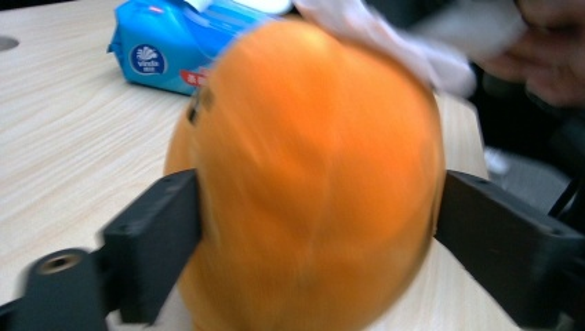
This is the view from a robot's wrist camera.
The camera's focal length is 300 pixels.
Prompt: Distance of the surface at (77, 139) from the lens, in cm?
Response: 22.4

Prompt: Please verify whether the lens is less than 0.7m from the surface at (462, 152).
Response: Yes.

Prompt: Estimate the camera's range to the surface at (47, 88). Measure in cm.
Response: 26.6

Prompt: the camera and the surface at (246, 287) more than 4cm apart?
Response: Yes.

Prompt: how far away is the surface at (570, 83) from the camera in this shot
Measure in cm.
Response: 16.8

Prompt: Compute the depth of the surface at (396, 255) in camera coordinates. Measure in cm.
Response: 8.3

